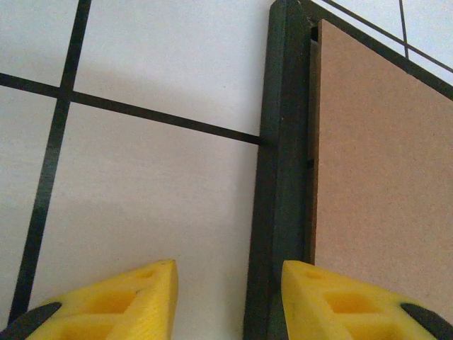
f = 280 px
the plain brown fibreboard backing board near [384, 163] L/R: right
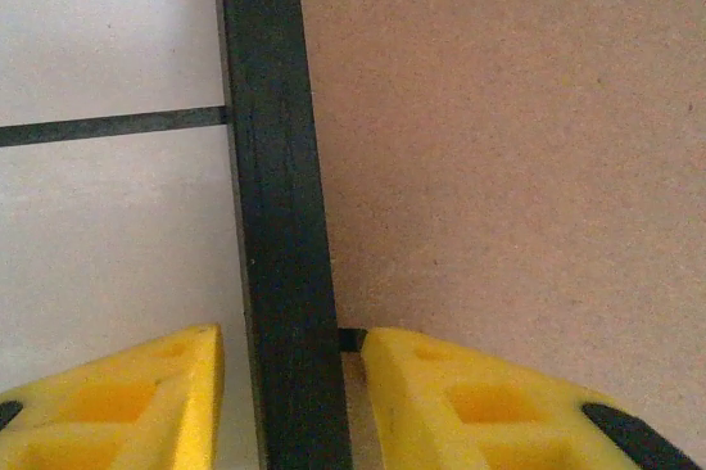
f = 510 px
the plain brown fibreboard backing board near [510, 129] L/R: right
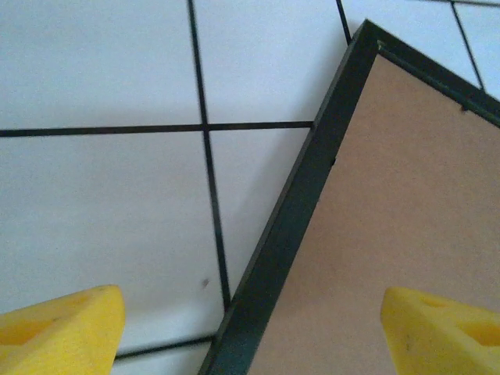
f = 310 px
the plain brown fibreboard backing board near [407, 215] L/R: right
